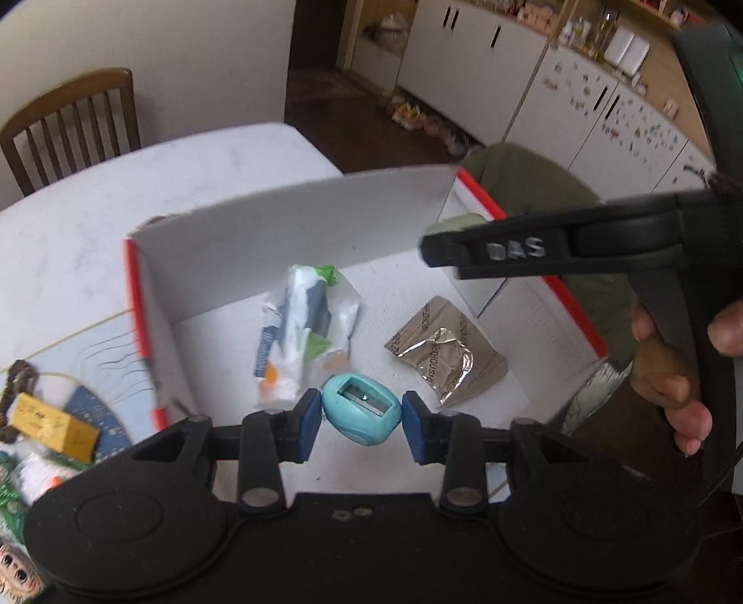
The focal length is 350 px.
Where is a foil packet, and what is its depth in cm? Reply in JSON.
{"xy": [439, 343], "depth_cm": 26.3}
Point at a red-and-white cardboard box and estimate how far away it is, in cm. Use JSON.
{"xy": [202, 269], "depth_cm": 23.9}
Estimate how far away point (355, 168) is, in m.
1.695
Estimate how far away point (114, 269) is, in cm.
28.4
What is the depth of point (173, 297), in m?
0.242
